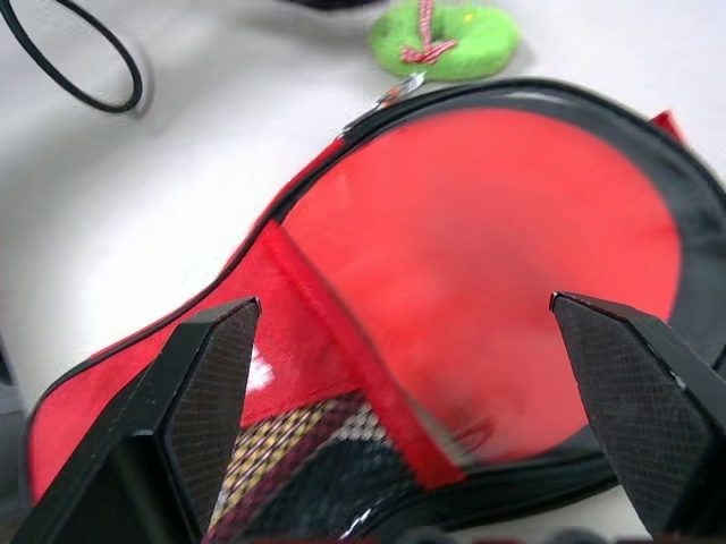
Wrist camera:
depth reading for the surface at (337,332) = 15.3 centimeters.
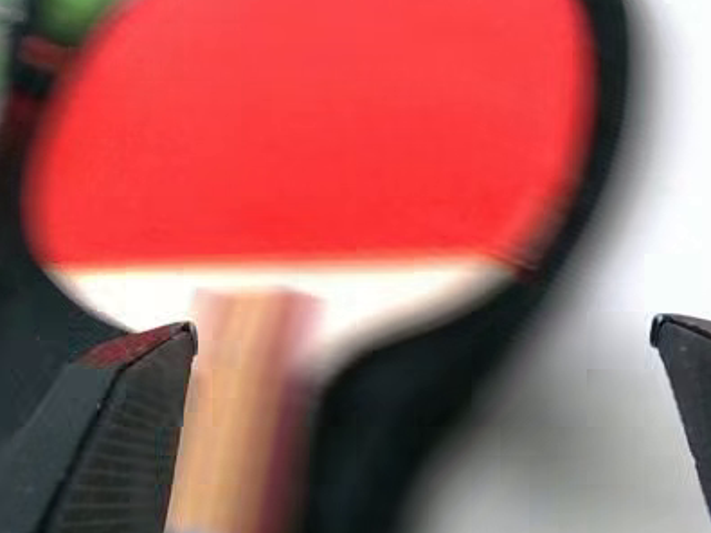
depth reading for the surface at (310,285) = 15.7 centimeters.
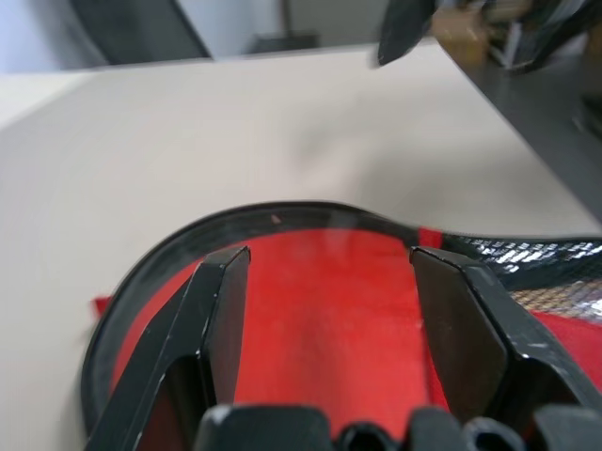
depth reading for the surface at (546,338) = 6.2 centimeters.
